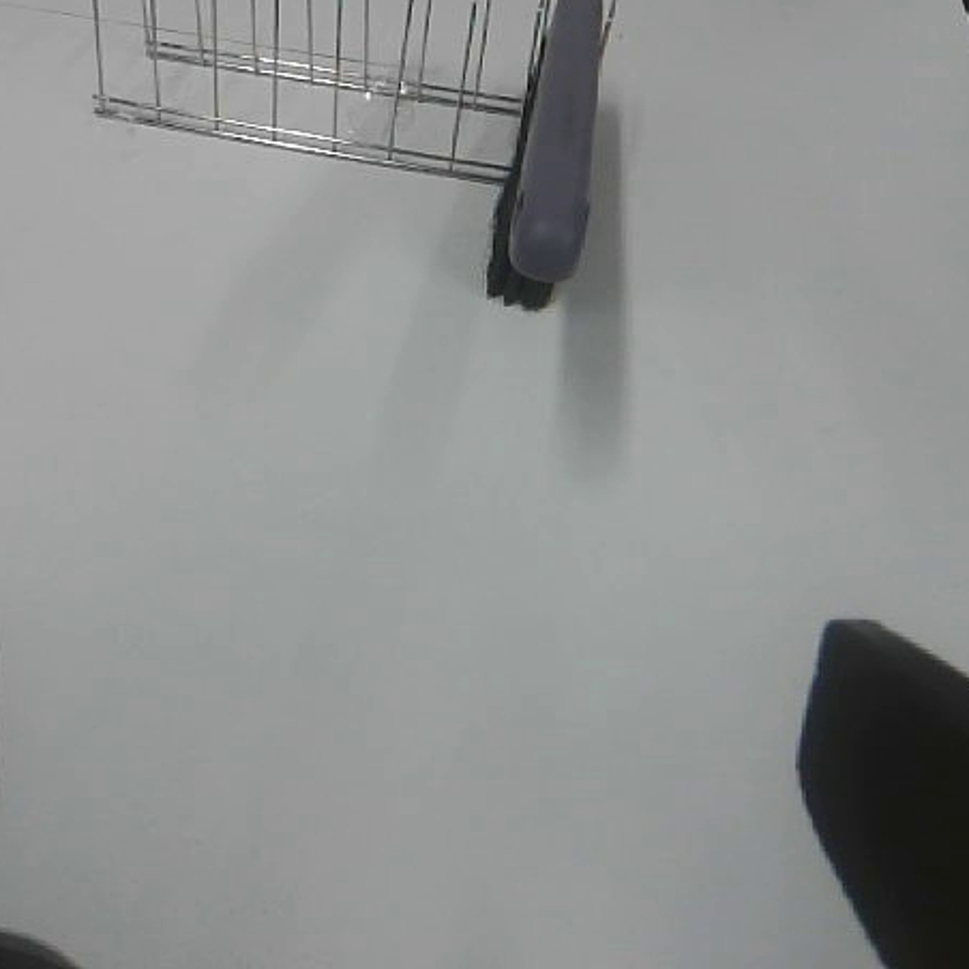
Question: Does the direction the gripper faces take it within 1 in of the brush at (552, 133)? Yes or no?
Answer: No.

Question: How far should I advance the hand so its fingertips are level with the brush at (552, 133)?
Answer: The brush at (552, 133) is 13.8 in ahead.

